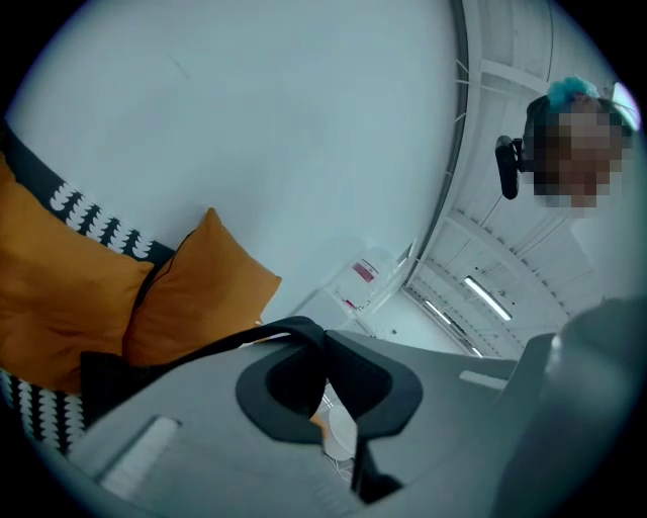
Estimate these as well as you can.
the point at (454,286) depth estimate	2.915 metres.
the point at (391,135) observed depth	0.622 metres.
real distance the point at (364,290) to the point at (391,135)	0.956 metres.
dist the point at (386,205) to the point at (220,210)	1.018 metres.
the point at (441,277) range from camera	3.129 metres.
dist the point at (454,286) to the point at (441,277)	0.387 metres.
